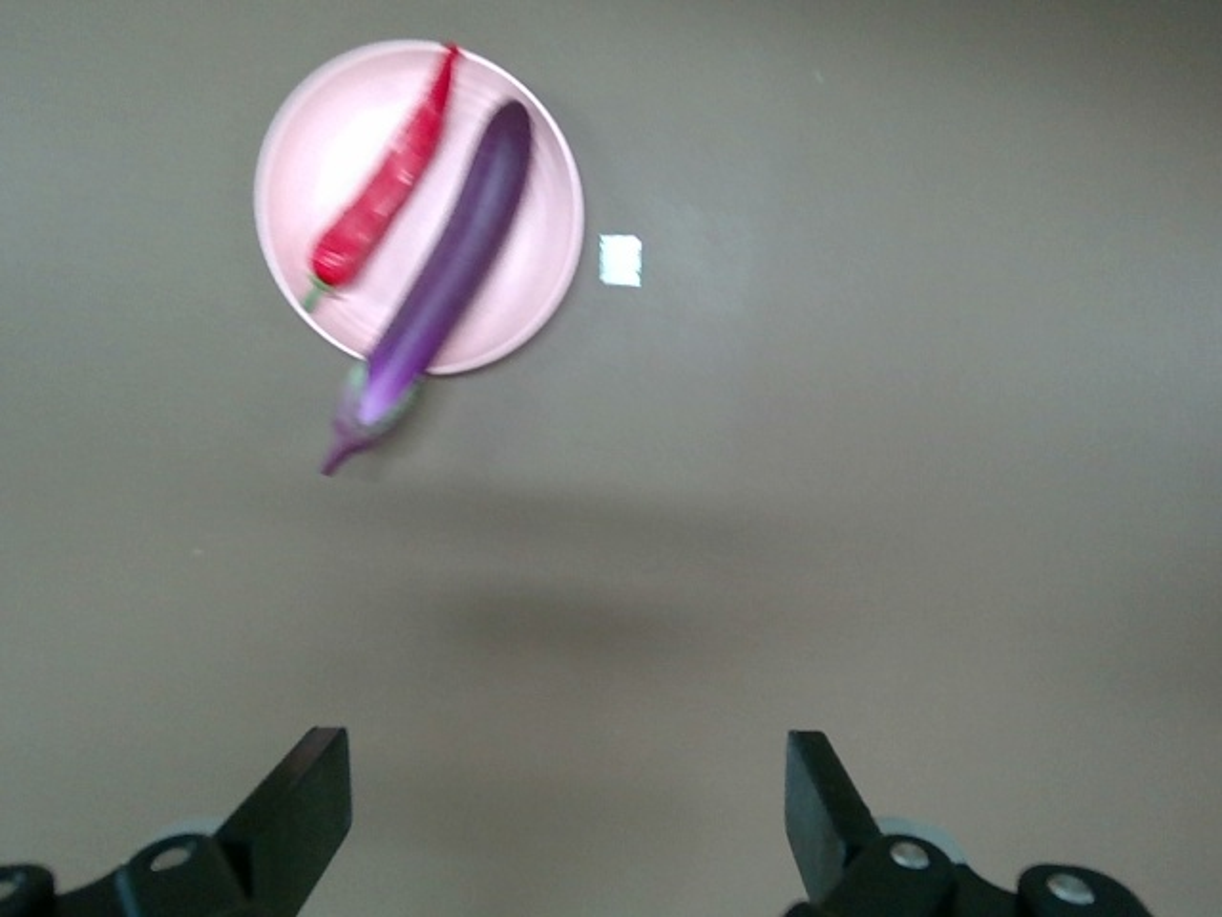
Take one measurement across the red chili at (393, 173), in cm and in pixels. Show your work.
True size: about 16.2 cm
Edge pixels: (306, 307), (450, 88)
Size in the image = sqrt((450 - 306)^2 + (307 - 88)^2) = 262 px
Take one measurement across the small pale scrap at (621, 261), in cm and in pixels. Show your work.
True size: about 3.2 cm
Edge pixels: (621, 235), (621, 285)
Size in the image = 285 - 235 = 50 px
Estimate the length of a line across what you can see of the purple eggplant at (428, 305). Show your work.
True size: about 23.8 cm
Edge pixels: (344, 460), (530, 120)
Size in the image = sqrt((530 - 344)^2 + (460 - 120)^2) = 388 px
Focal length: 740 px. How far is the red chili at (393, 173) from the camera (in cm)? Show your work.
Depth = focal length * true size / size in the image = 740 * 16.2 / 262 = 45.8 cm
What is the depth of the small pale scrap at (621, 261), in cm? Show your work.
Depth = focal length * true size / size in the image = 740 * 3.2 / 50 = 47.4 cm
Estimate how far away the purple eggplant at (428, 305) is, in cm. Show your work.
Depth = focal length * true size / size in the image = 740 * 23.8 / 388 = 45.4 cm
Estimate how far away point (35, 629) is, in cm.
50.5
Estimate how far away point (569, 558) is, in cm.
51.4
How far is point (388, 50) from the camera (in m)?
0.446
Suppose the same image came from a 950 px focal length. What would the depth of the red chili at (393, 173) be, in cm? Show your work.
Depth = focal length * true size / size in the image = 950 * 16.2 / 262 = 58.7 cm
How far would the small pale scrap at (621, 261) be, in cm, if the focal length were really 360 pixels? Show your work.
Depth = focal length * true size / size in the image = 360 * 3.2 / 50 = 23.0 cm
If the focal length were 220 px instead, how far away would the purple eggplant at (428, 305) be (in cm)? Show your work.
Depth = focal length * true size / size in the image = 220 * 23.8 / 388 = 13.5 cm
